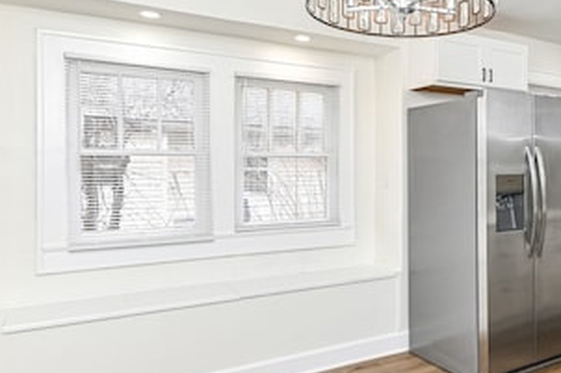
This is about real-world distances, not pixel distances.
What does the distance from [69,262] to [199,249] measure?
2.37 feet

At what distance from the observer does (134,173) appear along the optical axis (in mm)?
3401

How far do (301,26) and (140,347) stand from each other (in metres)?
2.09

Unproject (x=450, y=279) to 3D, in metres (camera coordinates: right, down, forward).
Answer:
(1.13, 0.61, 3.38)

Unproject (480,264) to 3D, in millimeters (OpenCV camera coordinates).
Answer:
(1242, 483, 3123)

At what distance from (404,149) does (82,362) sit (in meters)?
2.33

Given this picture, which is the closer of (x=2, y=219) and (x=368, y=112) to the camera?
(x=2, y=219)

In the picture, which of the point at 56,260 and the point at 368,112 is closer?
the point at 56,260

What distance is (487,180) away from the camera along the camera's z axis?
121 inches

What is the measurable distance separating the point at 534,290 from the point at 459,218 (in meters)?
0.70

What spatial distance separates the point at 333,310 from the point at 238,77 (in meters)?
1.69

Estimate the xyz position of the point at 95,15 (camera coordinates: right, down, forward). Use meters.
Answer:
(-1.03, -0.99, 3.22)

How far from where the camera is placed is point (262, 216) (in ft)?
12.3

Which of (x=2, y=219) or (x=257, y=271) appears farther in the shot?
(x=257, y=271)

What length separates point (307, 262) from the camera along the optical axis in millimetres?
3869

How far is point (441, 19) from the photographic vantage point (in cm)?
194

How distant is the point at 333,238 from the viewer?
392 centimetres

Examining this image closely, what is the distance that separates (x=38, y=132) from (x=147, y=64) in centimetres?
71

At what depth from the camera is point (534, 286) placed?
10.7 feet

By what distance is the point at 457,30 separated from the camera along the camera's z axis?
1722mm

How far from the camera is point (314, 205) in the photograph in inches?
154
